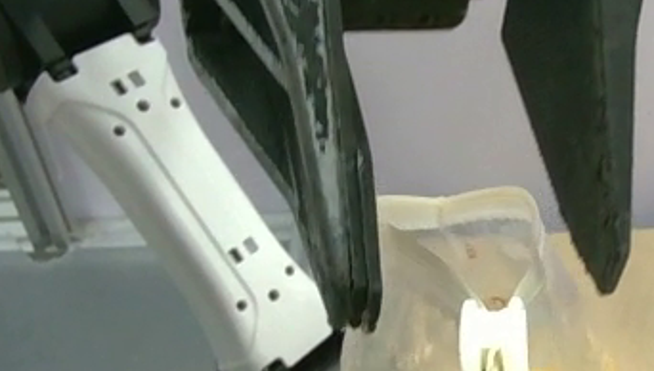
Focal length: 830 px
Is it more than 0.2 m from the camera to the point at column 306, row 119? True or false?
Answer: false
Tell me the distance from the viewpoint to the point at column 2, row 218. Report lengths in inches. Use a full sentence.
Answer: The z-distance from the camera to the point at column 2, row 218 is 33.0 in.
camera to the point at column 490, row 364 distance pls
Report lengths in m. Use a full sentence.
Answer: The distance from the camera to the point at column 490, row 364 is 0.121 m.
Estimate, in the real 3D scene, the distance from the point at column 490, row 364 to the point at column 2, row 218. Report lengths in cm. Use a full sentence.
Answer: The vector from the point at column 490, row 364 to the point at column 2, row 218 has a length of 78.3 cm.
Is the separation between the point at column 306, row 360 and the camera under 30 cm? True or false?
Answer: false
